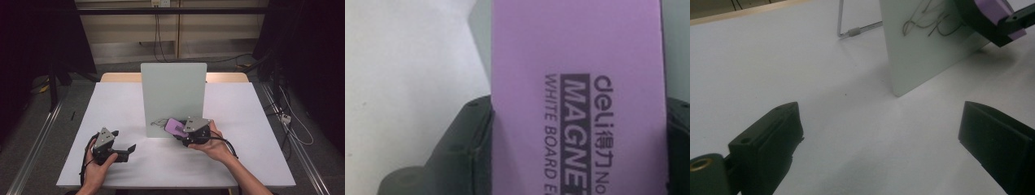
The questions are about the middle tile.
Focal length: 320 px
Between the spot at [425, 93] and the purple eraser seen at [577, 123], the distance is 0.11 meters.
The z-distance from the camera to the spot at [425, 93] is 0.17 meters.
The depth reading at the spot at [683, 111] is 0.08 meters.
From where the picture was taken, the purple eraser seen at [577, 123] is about 0.08 meters away.
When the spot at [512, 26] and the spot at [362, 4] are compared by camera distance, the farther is the spot at [362, 4].
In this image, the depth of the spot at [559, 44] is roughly 0.08 meters.
